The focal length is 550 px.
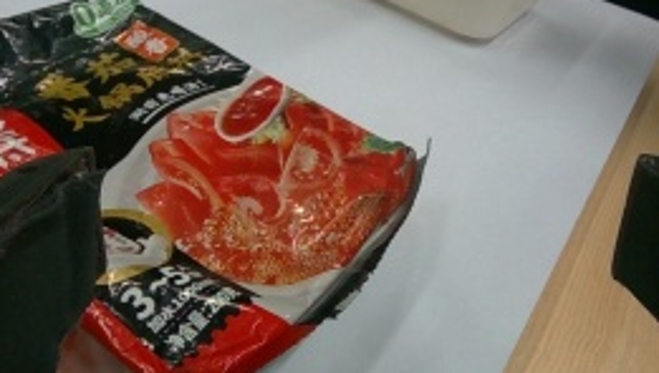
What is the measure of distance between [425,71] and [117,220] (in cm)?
22.9

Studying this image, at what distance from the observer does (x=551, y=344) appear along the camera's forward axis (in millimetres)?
237

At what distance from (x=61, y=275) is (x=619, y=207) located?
1.014ft

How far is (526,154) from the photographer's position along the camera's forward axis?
30.0 cm

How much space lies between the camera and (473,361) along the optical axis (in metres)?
0.198

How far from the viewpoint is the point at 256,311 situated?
0.494 feet

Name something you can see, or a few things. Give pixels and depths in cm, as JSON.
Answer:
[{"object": "wooden strip", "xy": [607, 331], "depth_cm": 24.8}, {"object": "red-and-black food packet", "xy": [213, 154], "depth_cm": 20.7}]

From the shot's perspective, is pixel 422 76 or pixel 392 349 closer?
pixel 392 349

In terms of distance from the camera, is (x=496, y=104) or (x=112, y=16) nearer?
(x=112, y=16)

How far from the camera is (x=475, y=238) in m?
0.244

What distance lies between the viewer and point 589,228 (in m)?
0.296

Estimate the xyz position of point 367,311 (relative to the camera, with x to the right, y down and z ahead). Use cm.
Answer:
(1.3, 4.5, 20.3)

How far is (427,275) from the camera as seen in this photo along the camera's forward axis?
0.727 feet

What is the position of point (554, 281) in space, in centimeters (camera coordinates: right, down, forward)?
(10.5, 4.4, 26.4)

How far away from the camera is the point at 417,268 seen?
0.223 metres

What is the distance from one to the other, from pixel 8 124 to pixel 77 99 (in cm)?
3.6

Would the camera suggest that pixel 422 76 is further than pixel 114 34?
Yes

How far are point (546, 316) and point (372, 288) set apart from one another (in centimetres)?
8.9
